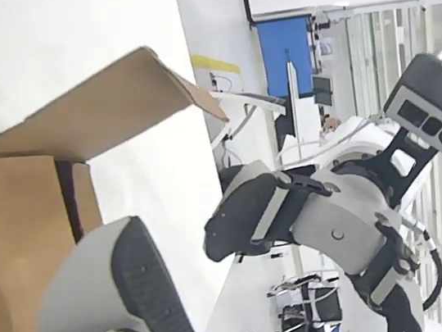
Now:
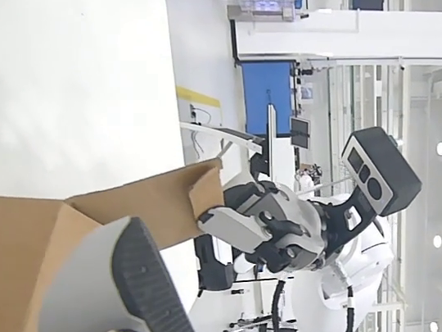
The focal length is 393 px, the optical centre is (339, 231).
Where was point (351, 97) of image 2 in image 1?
[372, 48]
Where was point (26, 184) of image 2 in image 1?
hidden
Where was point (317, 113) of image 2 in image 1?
[339, 68]
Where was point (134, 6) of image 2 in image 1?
out of view
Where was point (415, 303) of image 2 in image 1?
out of view
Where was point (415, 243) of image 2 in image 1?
out of view
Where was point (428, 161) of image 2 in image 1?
out of view
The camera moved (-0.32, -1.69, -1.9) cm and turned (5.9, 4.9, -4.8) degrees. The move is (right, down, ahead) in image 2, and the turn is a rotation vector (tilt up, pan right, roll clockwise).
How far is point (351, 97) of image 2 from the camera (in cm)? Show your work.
In image 1: (372, 48)
Lens distortion: small
Without the rotation = (372, 48) rotated by (-5.9, -4.9, 4.8) degrees = (351, 98)
Disparity in y = 98 - 97 = 1 px, too small to triangulate
Estimated depth: about 627.9 cm
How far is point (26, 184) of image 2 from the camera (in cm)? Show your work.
In image 1: hidden, so can't triangulate
Estimated depth: about 29.7 cm
